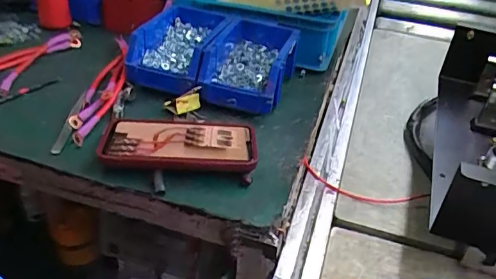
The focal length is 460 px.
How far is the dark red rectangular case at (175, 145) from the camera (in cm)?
49.8
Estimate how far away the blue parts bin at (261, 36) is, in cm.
64.7
